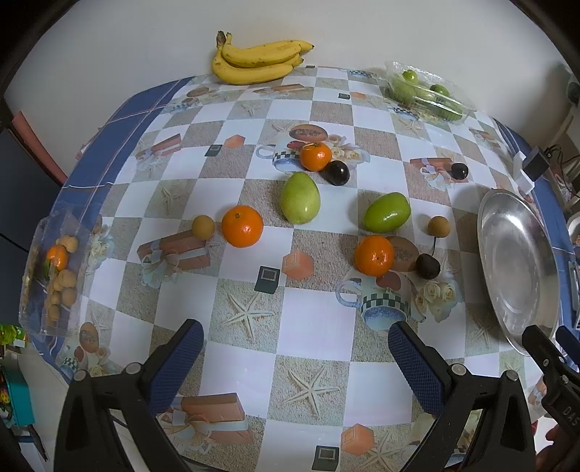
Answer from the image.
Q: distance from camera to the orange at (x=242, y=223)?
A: About 19.5 centimeters from the camera.
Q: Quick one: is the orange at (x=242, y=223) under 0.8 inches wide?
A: Nope.
